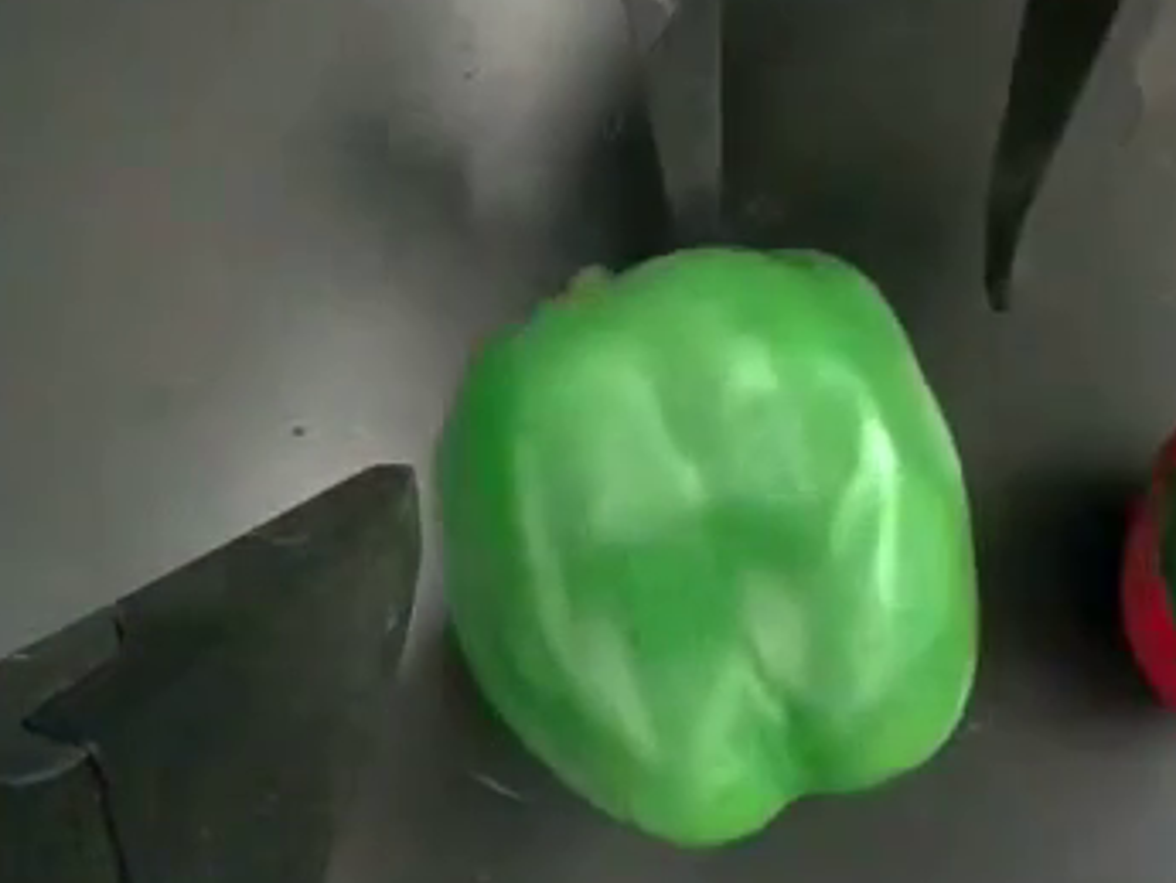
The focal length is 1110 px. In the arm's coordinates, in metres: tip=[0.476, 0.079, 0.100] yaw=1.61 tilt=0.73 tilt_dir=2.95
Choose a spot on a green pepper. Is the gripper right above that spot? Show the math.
Green pepper: at (703, 492)
Spot straight below the gripper: (747, 568)
Offset right in the image ≈ -0.006 m
Offset up in the image ≈ 0.009 m
Image right, in the arm's axes = (cos(yaw), sin(yaw)) = (cos(1.61), sin(1.61)) = (-0.039, 0.999)
Image up, in the arm's axes = (-sin(yaw), cos(yaw)) = (-0.999, -0.039)
Move = offset right · image right + offset up · image up = -0.006 · (-0.039, 0.999) + 0.009 · (-0.999, -0.039) = (-0.009, -0.006) m
Goal = tip + move = (0.476, 0.079) + (-0.009, -0.006) = (0.467, 0.073) m
Length of the move = √((-0.009)² + (-0.006)²) = 0.011 m
Lined up (within 0.02 m)? 0.011 < 0.02, so yes
